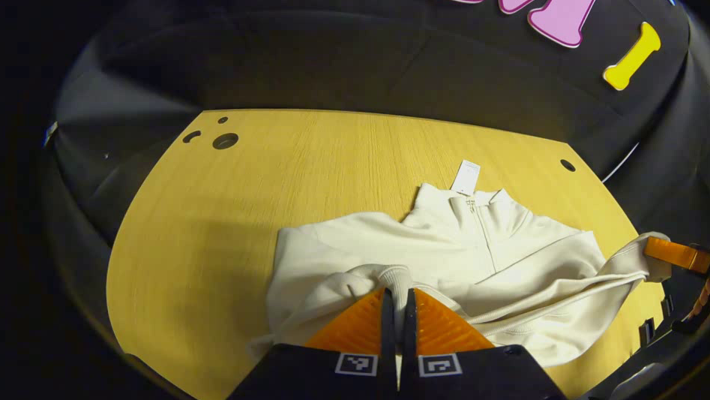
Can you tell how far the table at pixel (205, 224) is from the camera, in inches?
Measured from the camera, the table at pixel (205, 224) is 11.7in away.
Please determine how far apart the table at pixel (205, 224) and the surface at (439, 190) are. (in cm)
The table at pixel (205, 224) and the surface at (439, 190) are 35.5cm apart.
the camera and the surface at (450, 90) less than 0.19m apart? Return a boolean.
False
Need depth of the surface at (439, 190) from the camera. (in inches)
From the viewpoint of this photo, the surface at (439, 190) is 13.8in away.
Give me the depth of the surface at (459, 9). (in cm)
The camera sees the surface at (459, 9) at a depth of 22.8cm.
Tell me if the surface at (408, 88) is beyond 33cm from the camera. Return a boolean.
True
